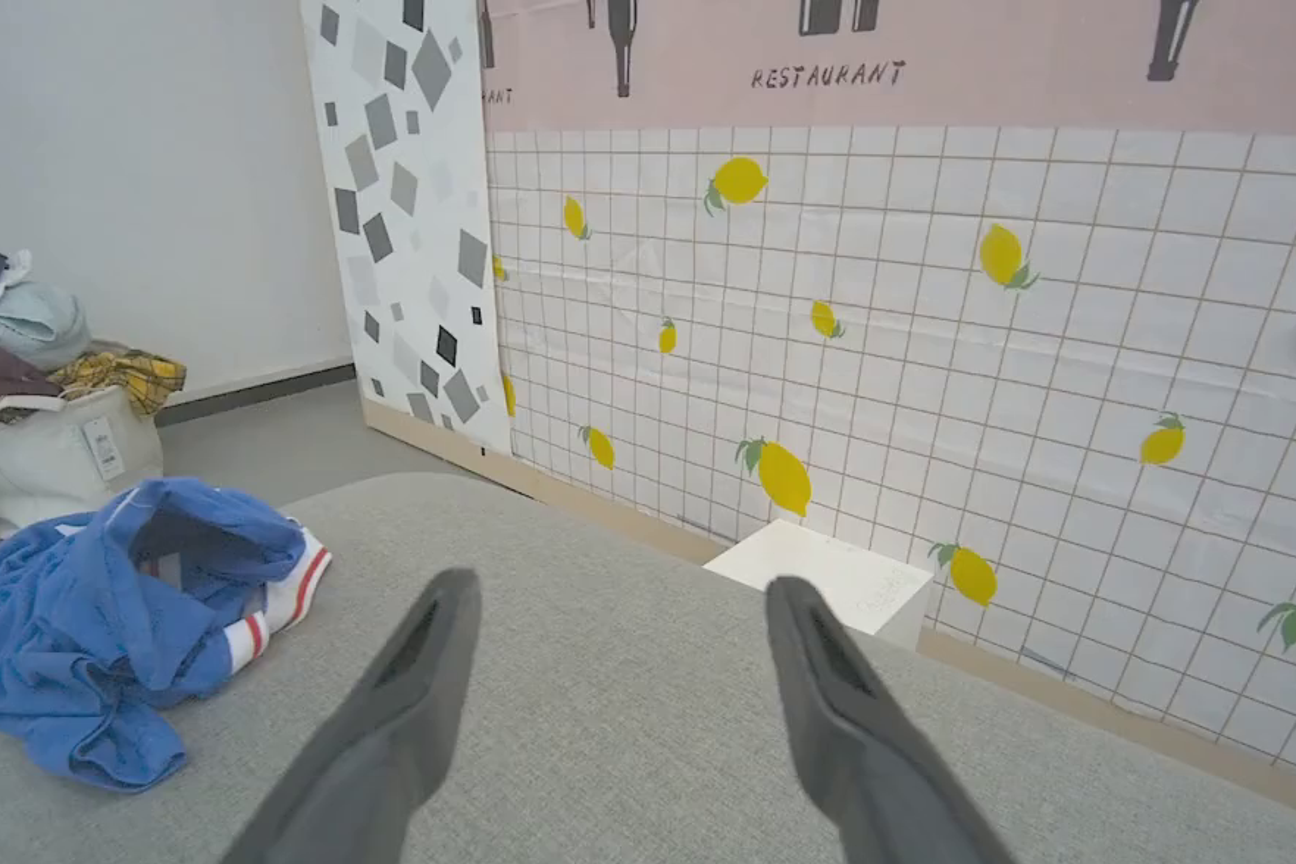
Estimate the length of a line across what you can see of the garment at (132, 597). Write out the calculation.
Real size ≈ 14.0 cm
Opposite edges: (19, 736), (221, 489)
Size in pixels = √((221 - 19)² + (736 - 489)²) = 319 px
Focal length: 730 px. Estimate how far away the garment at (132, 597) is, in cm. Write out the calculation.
Distance = focal length × real size / size in pixels = 730 × 14.0 / 319 = 32.0 cm
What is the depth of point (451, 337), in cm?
140.3
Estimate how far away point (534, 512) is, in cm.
56.4
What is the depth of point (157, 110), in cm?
160.2
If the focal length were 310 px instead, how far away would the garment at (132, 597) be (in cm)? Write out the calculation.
Distance = focal length × real size / size in pixels = 310 × 14.0 / 319 = 13.6 cm
